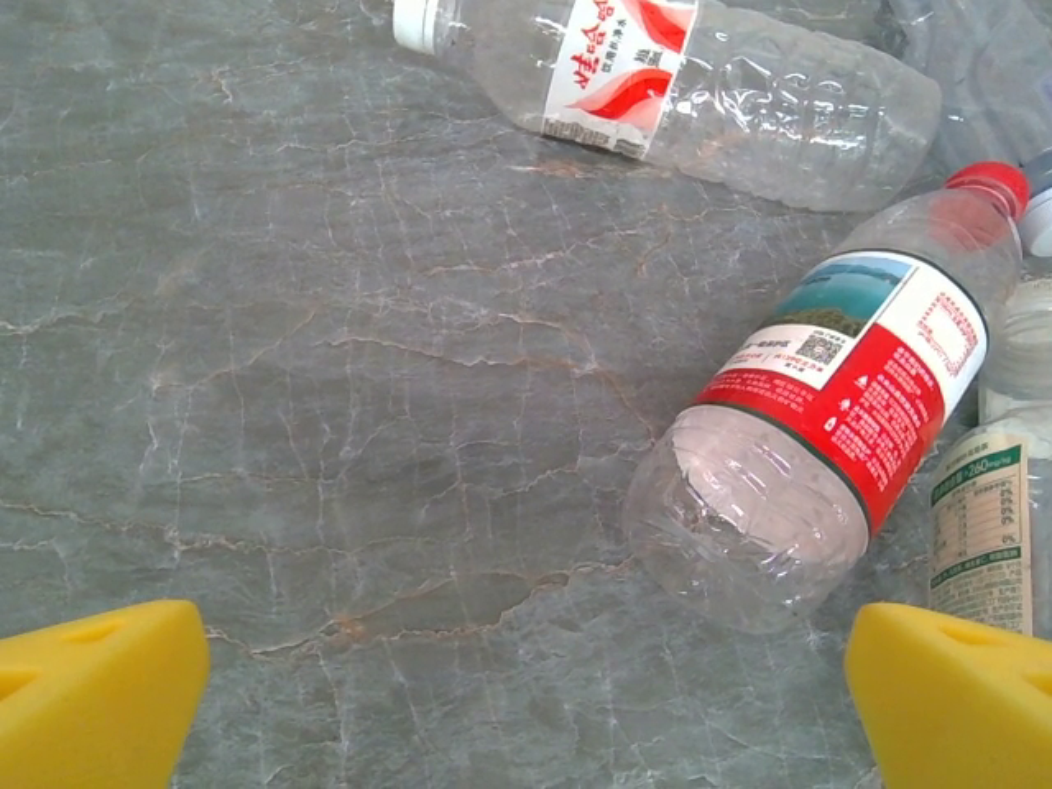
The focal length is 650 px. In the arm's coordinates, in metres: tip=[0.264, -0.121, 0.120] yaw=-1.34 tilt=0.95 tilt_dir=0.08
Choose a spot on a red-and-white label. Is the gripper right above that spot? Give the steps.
Red-and-white label: pixel (863, 362)
Spot straight below the gripper: (460, 685)
Error right in the picture ~ 0.111 m
Error up in the picture ~ 0.084 m
Picture right, in the arm's axes = (cos(yaw), sin(yaw)) = (cos(-1.34), sin(-1.34)) = (0.229, -0.973)
Picture up, in the arm's axes = (-sin(yaw), cos(yaw)) = (0.973, 0.229)
Move = error right * picture right + error up * picture up = 0.111 * (0.229, -0.973) + 0.084 * (0.973, 0.229) = (0.107, -0.089) m
Target = tip + move = (0.264, -0.121) + (0.107, -0.089) = (0.371, -0.210) m
Distance to move = sqrt(0.107**2 + (-0.089)**2) = 0.139 m
Lined up (within 0.02 m)? 0.139 >= 0.02, so no
